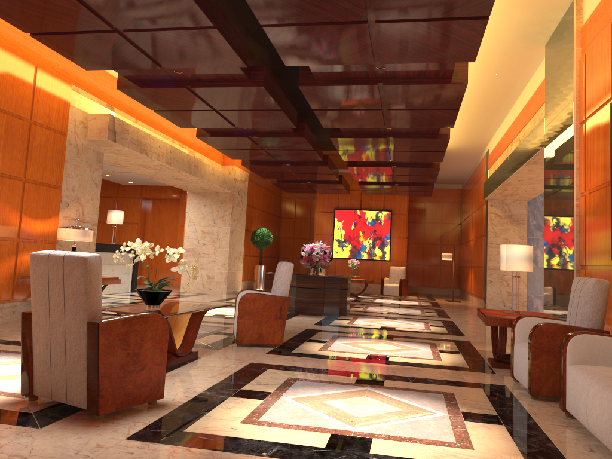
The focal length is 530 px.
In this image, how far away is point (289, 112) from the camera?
8675 millimetres

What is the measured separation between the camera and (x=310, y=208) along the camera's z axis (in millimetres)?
20983

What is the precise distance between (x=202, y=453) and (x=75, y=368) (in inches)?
39.9

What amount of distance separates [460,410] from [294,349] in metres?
2.52

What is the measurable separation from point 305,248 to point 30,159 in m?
5.06

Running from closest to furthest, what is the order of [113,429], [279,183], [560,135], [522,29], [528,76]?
1. [113,429]
2. [560,135]
3. [522,29]
4. [528,76]
5. [279,183]

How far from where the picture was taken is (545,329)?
4.11 m

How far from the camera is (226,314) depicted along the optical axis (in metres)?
9.21

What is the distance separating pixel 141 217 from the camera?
53.7 feet

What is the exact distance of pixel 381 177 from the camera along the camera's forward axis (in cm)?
1401

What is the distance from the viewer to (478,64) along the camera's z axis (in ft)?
27.1

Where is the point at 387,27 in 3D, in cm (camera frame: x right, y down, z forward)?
(79, -176, 516)

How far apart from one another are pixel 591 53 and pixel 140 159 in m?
7.63

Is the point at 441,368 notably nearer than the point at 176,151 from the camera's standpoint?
Yes

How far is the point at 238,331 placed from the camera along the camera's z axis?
19.1 ft

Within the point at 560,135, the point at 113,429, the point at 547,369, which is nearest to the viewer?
the point at 113,429

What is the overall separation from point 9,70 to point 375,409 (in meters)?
6.13

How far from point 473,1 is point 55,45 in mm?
4555

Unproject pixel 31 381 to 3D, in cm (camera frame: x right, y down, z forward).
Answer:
(-172, 109, 332)

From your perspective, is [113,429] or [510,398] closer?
[113,429]

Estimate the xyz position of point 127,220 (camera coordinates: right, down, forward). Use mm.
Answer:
(-5501, 368, 16328)

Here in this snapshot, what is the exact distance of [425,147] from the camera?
1025 centimetres

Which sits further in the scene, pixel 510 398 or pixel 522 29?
pixel 522 29
